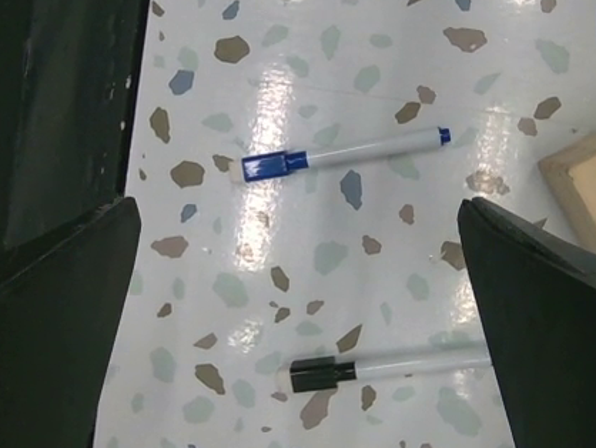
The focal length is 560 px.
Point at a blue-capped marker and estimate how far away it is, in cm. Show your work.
Location: (258, 167)
Edge pixels: (229, 173), (450, 132)
Apparent span = √((450 - 229)² + (173 - 132)²) = 225 px
Actual span ≈ 11.4 cm
Depth = focal length × actual span / apparent span = 560 × 11.4 / 225 = 28.4 cm
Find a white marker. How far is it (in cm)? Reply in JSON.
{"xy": [307, 374], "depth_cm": 28.2}
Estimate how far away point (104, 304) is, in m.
0.125
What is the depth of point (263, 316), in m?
0.298
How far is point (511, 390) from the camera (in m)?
0.114
